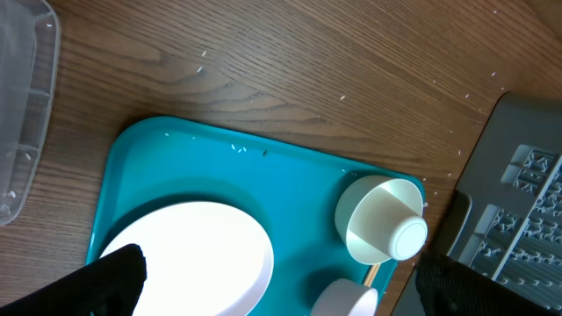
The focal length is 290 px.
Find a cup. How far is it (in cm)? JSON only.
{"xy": [348, 298], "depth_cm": 35.8}
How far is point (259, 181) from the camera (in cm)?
31.9
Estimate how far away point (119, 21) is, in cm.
22.9
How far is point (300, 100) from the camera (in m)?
0.31
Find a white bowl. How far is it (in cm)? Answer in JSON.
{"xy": [204, 241], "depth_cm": 30.6}
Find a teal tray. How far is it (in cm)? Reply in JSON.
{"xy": [180, 161], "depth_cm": 27.8}
